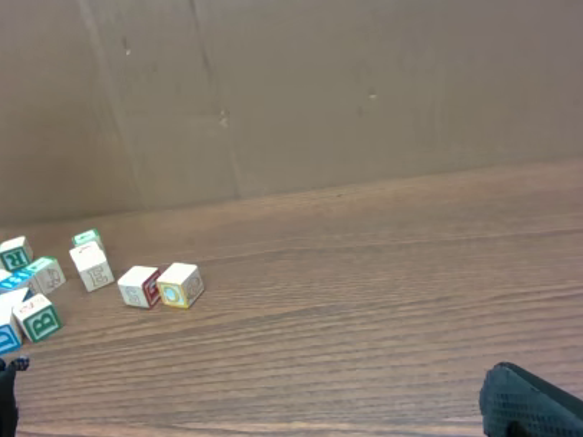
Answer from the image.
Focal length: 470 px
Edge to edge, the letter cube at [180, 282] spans 0.046 m.
